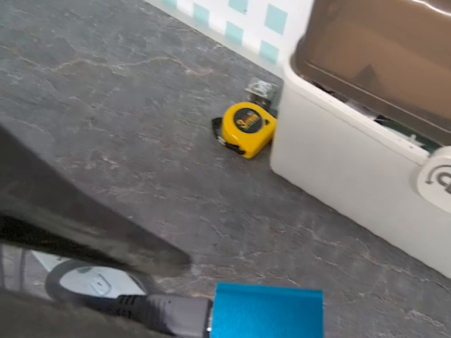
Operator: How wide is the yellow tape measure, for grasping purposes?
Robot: About 5.8cm, judging by the image.
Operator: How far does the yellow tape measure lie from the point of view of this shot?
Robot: The yellow tape measure sits about 44.1cm away.
